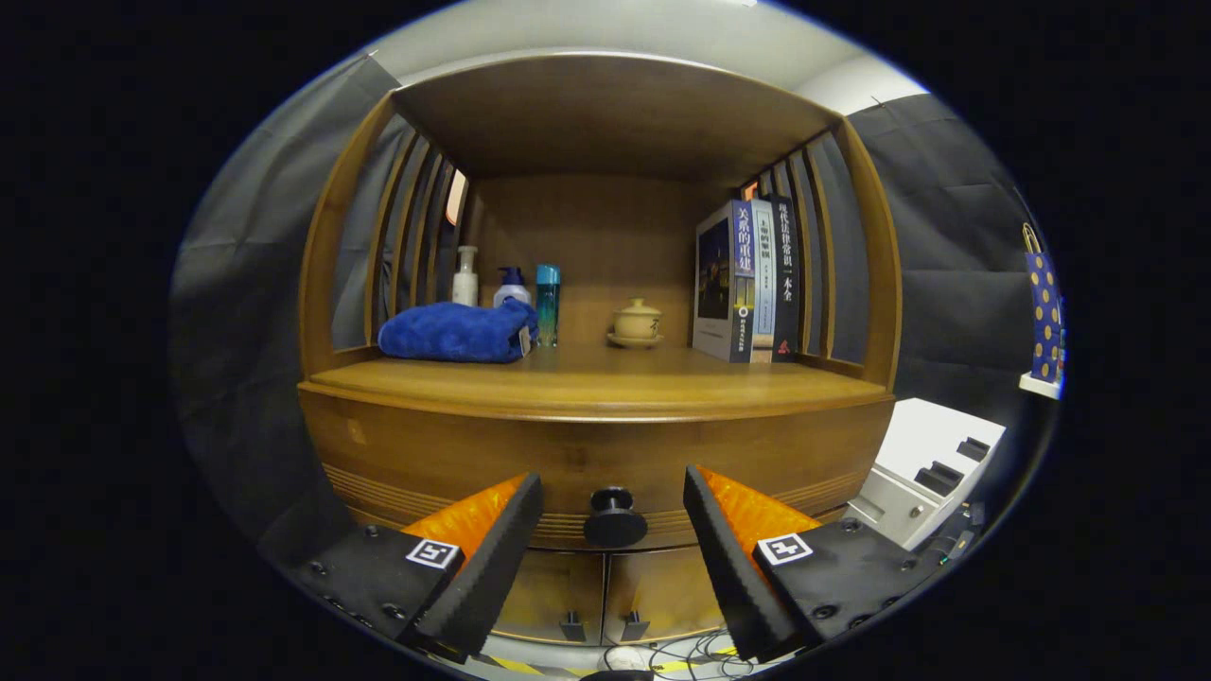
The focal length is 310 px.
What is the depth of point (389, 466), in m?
0.20
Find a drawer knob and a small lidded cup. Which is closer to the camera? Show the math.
Drawer knob: pixel (614, 515), depth ≈ 17.7 cm
Small lidded cup: pixel (636, 323), depth ≈ 47.9 cm
Compare the depths: 17.7 < 47.9
Closer: drawer knob
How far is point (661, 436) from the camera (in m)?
0.21
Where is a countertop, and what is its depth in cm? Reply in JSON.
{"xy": [606, 384], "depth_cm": 26.7}
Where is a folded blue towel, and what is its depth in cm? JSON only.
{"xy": [456, 333], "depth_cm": 31.5}
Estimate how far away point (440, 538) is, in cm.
7.8
